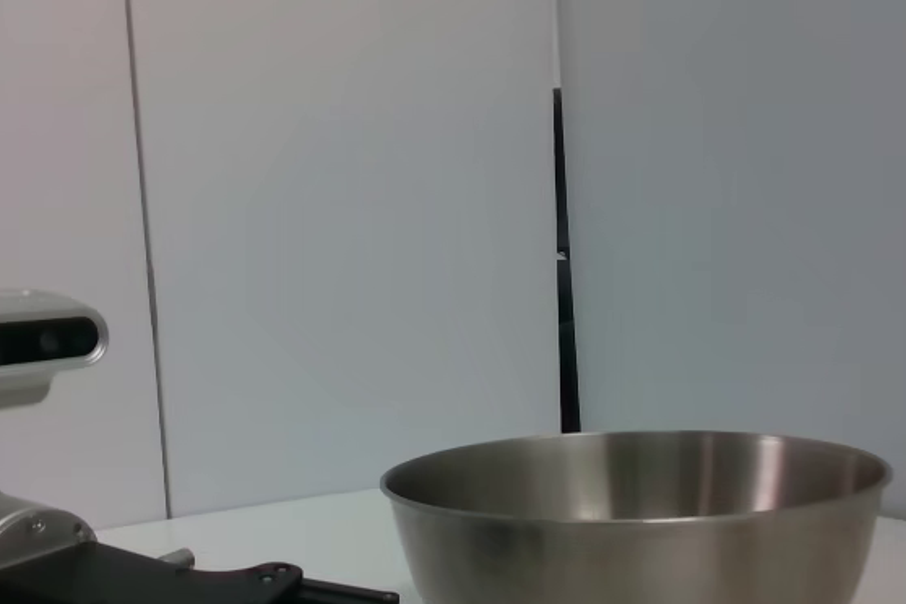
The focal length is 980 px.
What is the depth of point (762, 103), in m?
0.79
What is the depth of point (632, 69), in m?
0.91
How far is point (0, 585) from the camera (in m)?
0.34
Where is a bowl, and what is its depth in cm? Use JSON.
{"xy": [624, 572], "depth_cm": 38.2}
